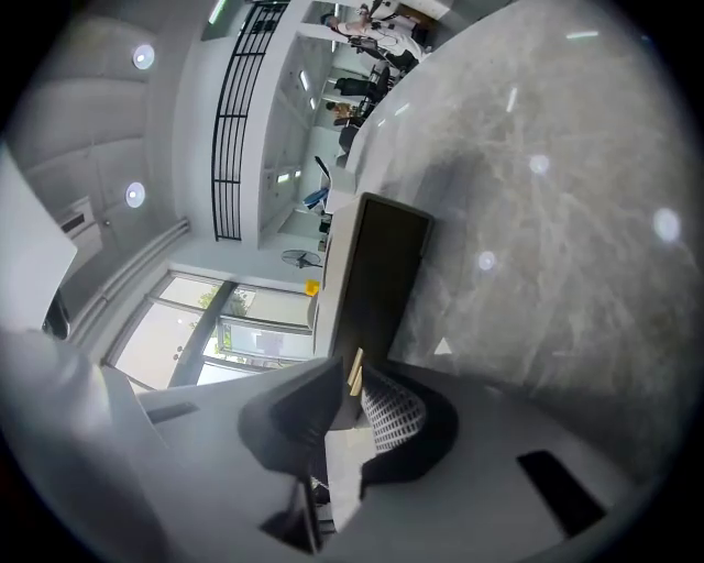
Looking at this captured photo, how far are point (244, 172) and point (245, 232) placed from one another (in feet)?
4.978

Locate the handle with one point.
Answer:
(358,364)

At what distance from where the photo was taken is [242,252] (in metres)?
3.878

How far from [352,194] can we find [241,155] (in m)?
4.390

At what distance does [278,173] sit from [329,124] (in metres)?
3.766

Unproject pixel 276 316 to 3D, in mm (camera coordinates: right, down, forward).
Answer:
(-1545, 779, 3145)

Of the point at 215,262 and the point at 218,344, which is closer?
the point at 218,344

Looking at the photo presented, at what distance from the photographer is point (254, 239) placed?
396.1 centimetres

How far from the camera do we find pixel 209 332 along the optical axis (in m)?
2.308

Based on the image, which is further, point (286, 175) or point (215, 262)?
point (286, 175)

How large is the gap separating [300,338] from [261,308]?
1078 mm

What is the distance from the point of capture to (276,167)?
4.004 meters

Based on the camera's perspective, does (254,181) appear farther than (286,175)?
No

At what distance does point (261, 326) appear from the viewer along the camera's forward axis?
2822mm

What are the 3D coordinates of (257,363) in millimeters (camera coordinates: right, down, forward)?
(-1538, 1390, 2301)

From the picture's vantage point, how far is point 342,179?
38.9 cm

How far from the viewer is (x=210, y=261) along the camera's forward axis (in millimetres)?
3293

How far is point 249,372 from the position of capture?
2142 mm
